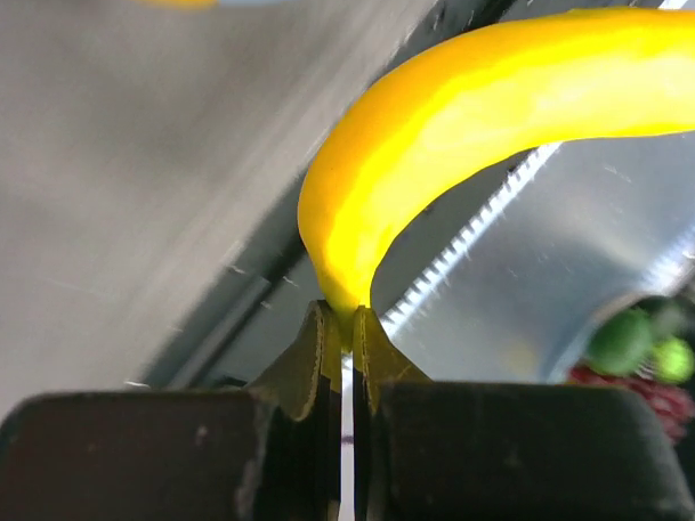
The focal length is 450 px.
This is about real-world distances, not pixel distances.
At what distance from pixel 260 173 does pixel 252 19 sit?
7.6 cm

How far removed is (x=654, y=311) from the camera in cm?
54.0

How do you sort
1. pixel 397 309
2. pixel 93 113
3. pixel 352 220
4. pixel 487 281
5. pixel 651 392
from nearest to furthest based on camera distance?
pixel 352 220 → pixel 93 113 → pixel 397 309 → pixel 487 281 → pixel 651 392

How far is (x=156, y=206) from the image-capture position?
23.1 cm

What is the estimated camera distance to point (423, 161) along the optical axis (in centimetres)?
11.3

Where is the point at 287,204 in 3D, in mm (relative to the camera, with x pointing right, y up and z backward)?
(-36, 33, -268)

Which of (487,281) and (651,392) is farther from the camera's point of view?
(651,392)

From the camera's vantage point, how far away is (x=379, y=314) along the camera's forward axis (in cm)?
35.7

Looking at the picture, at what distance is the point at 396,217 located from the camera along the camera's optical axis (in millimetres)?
122

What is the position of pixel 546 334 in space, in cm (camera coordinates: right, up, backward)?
(23.6, -8.8, -52.7)

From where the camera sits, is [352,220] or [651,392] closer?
[352,220]

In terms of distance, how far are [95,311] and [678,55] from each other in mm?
271

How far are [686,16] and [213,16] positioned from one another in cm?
17.4

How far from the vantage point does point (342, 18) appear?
223mm

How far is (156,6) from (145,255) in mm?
122

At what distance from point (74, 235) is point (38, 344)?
6.9 centimetres

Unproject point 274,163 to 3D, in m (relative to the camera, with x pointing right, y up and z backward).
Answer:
(-0.040, 0.054, -0.249)

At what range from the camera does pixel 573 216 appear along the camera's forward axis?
0.417m

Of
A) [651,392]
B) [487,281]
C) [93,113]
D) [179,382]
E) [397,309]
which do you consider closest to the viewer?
[93,113]

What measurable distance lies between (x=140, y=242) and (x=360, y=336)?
0.169 m

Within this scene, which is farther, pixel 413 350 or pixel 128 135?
pixel 413 350

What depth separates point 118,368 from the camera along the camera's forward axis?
0.273 meters

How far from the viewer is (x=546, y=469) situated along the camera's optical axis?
3.0 centimetres
